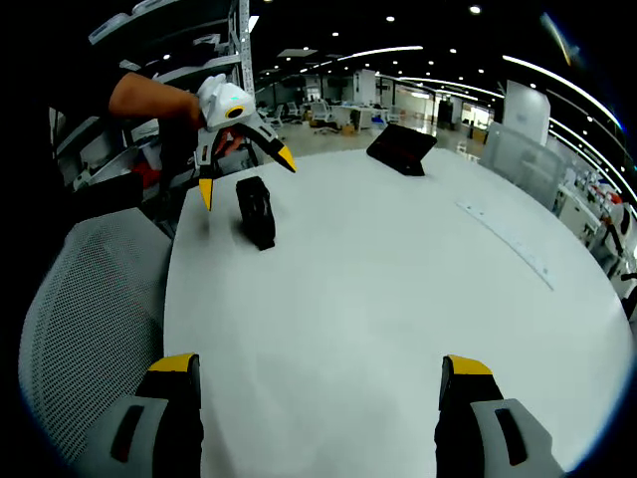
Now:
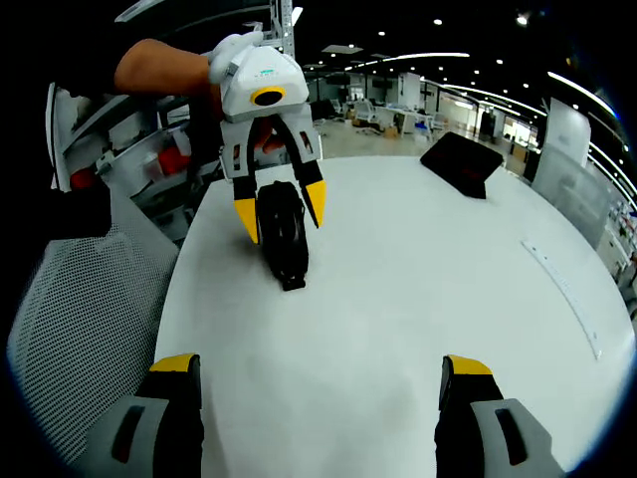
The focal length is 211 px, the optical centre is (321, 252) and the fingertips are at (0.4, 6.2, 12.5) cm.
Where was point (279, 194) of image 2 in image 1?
[252, 183]
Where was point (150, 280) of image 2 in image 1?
[148, 279]
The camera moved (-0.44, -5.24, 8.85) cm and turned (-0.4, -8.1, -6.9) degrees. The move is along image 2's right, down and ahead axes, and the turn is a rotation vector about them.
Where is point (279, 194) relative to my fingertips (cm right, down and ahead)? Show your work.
Same point in image 1: (252, 183)
Lens distortion: too large to triangulate
Depth by eye ≈ 21.0 cm
Right of the camera ≈ -4.4 cm
Down from the camera ≈ -6.0 cm
Offset = (right, down, depth) − fingertips = (-4.4, -6.0, 21.0) − (0.4, 6.2, 12.5) = (-4.8, -12.2, 8.5) cm
Between the fingers? no
